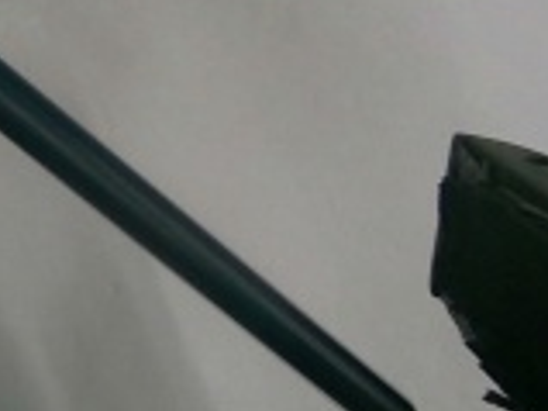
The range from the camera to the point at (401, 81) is 20 centimeters.
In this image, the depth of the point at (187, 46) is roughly 18 centimeters.
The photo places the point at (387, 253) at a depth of 19 centimeters.
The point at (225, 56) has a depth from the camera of 18 centimeters.
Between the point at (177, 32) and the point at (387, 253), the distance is 7 centimeters.
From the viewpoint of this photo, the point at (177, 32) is 18 centimeters away.
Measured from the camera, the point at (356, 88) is 19 centimeters away.
